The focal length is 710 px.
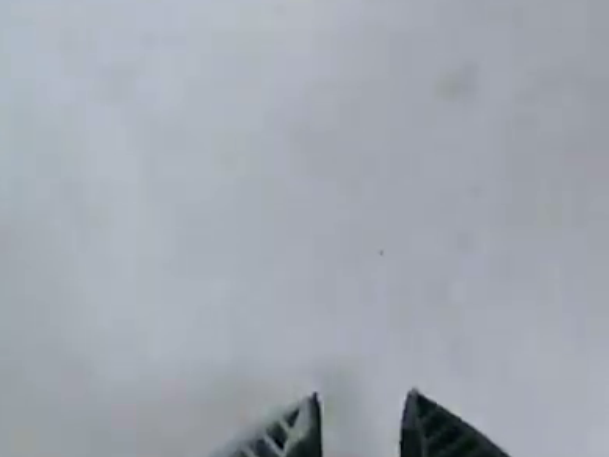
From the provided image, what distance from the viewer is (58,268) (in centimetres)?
16.3

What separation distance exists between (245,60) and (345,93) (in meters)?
0.024

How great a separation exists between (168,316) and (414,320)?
0.054 metres

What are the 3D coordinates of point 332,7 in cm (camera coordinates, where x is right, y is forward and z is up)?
(0.6, 16.1, 4.9)

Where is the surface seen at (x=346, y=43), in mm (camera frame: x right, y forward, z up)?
(9, 159, 41)

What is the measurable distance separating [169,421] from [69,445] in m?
0.023

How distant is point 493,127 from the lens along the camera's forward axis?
151mm

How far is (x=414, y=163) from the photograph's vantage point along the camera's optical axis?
0.153 m

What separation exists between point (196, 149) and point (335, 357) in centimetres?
5.6

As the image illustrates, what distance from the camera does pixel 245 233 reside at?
15.7cm

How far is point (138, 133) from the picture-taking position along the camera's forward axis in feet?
0.541

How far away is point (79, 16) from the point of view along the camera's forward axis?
0.172 m

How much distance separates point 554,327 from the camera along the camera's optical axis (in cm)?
14.3

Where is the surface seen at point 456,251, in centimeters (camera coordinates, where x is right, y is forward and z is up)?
(3.2, 14.9, -0.5)

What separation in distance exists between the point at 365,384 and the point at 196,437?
38 mm

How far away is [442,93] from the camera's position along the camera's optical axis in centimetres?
15.4

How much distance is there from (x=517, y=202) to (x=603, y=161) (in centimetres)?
1.9

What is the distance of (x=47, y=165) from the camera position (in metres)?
0.167
